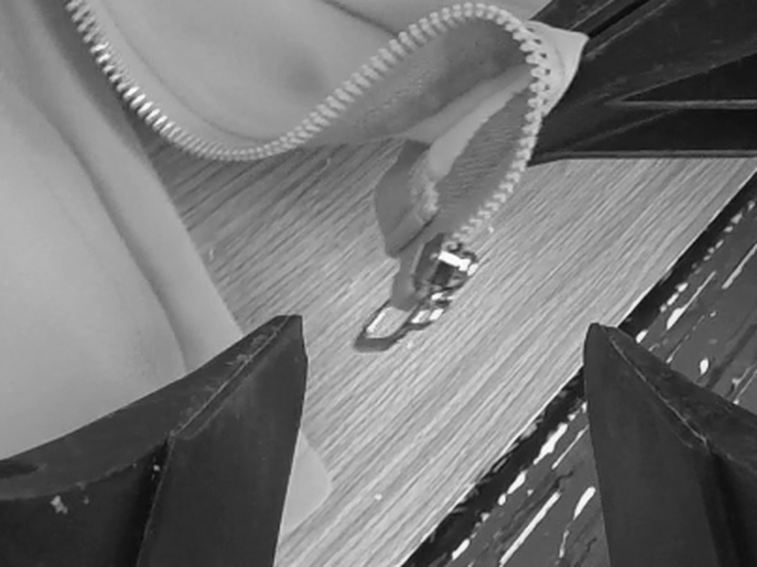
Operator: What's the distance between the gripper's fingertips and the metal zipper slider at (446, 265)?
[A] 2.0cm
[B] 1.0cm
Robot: A
